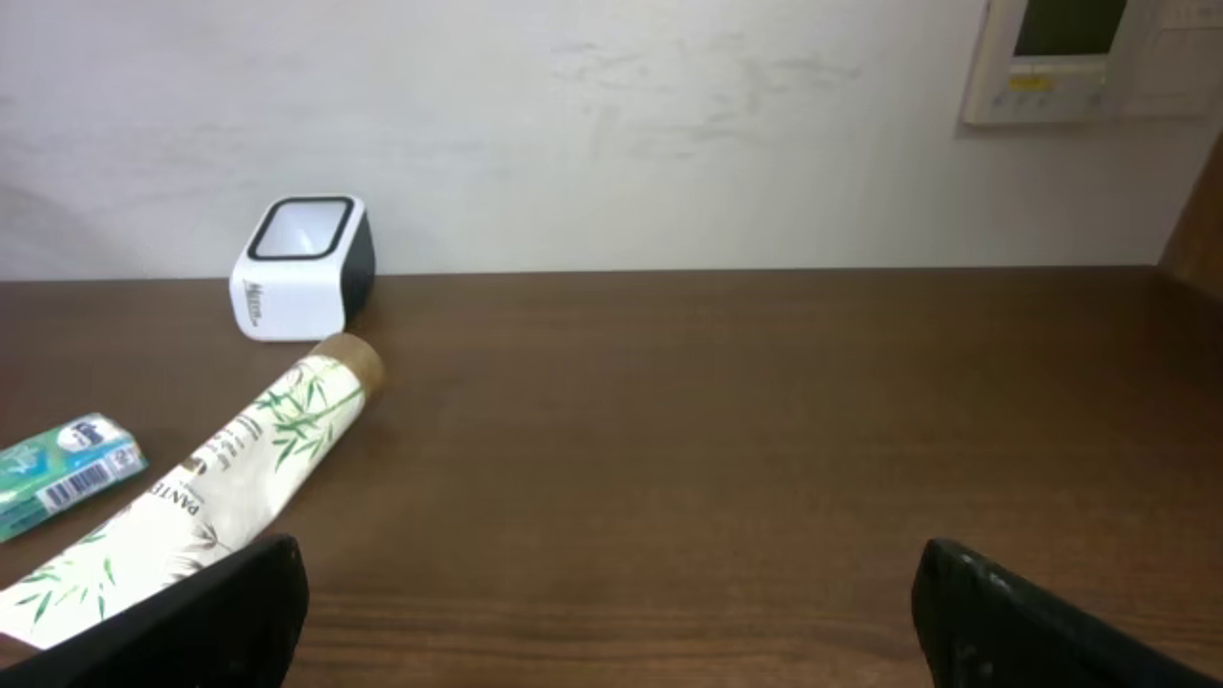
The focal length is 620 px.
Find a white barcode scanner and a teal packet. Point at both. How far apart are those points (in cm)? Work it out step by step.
White barcode scanner: pixel (302, 270), depth: about 49.1 cm
Teal packet: pixel (73, 459), depth: about 34.3 cm
Gap across the image: about 13.5 cm
Depth gap = 49.1 - 34.3 = 14.8 cm
Straight-line distance = sqrt(gap across the image^2 + depth gap^2) = sqrt(13.5^2 + 14.8^2) = 20.0 cm
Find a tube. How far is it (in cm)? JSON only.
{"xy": [218, 497], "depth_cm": 29.9}
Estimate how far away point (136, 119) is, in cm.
56.1
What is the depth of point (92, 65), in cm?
54.0
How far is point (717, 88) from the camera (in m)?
0.551
